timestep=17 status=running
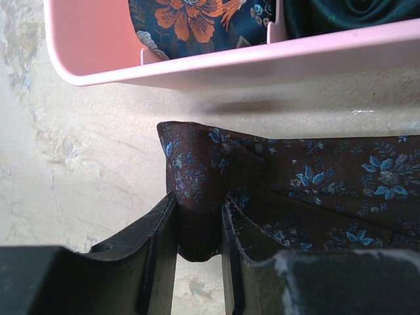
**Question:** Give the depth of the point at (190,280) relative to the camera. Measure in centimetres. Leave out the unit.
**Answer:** 21.7

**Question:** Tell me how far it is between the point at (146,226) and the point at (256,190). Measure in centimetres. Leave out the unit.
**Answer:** 9.5

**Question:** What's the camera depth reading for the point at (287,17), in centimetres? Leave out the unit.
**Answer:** 10.2

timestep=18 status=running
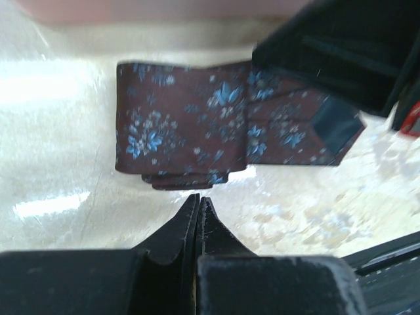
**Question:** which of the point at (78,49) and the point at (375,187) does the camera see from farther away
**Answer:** point at (375,187)

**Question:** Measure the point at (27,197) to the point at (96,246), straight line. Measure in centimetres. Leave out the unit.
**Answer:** 5.9

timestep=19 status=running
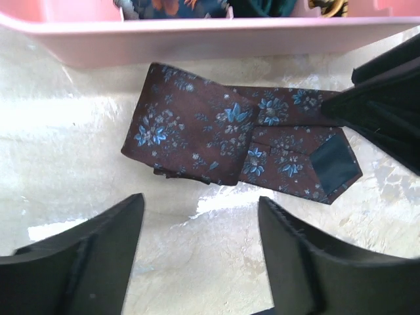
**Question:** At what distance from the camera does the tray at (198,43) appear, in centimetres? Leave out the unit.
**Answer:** 16.6

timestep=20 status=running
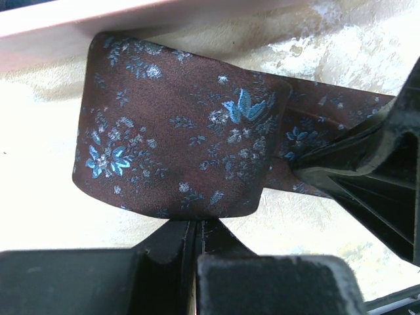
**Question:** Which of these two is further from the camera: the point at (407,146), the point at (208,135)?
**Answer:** point at (208,135)

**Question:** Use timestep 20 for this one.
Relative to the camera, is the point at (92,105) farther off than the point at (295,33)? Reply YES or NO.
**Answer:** NO

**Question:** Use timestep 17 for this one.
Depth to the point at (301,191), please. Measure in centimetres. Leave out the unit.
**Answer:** 15.9

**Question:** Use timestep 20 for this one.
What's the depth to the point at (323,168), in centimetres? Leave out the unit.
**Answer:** 12.5

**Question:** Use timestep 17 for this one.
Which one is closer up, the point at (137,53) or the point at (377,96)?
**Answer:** point at (377,96)

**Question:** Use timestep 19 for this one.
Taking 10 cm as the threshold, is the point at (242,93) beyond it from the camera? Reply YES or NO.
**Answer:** YES

